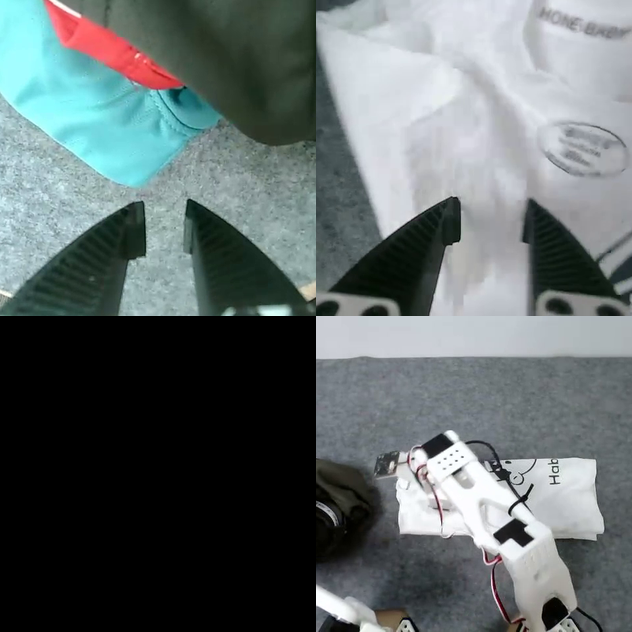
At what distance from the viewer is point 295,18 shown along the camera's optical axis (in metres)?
0.108

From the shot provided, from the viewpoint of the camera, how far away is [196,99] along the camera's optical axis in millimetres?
157

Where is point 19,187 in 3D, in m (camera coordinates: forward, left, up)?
(0.207, 0.079, -0.017)

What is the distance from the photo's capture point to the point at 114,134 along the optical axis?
0.529 feet

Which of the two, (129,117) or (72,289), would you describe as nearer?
(72,289)

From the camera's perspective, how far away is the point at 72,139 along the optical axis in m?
0.165

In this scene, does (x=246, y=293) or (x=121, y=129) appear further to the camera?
(x=121, y=129)

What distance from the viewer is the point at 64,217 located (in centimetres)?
21.0

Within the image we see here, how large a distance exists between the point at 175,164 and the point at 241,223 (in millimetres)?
49

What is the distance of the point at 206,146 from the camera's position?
0.608ft

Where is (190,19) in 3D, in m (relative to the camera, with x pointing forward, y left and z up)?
(0.096, -0.009, 0.038)

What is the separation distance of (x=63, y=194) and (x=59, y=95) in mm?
72

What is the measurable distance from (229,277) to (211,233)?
0.023m

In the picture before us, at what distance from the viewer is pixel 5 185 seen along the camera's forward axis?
20.8 cm

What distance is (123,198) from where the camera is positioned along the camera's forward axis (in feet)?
0.661

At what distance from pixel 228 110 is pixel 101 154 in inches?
2.98

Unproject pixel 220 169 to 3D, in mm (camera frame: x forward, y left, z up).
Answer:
(188, -33, -6)

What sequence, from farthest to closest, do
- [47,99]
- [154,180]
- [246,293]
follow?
[154,180] > [47,99] > [246,293]

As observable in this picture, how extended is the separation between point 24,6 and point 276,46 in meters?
0.094

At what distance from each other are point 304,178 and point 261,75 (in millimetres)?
89

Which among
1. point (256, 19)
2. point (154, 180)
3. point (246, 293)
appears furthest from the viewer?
point (154, 180)

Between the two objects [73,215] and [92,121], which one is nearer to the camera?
[92,121]

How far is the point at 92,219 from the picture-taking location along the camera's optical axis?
208 mm
